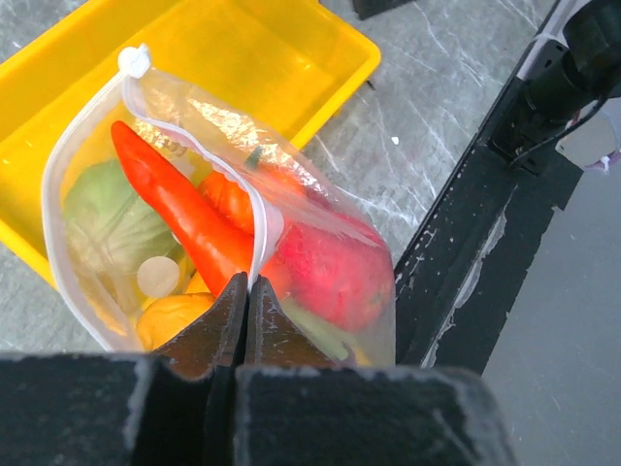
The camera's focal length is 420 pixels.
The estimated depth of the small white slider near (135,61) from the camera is 22.6 cm.
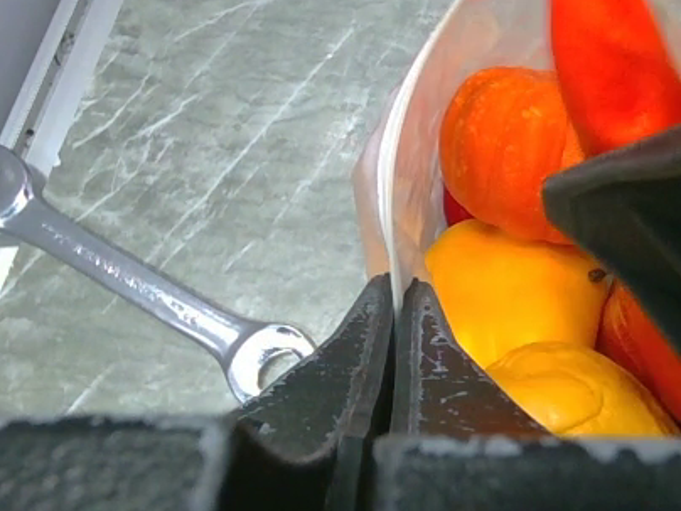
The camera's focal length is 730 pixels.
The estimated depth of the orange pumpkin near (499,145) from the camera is 20.1 cm.
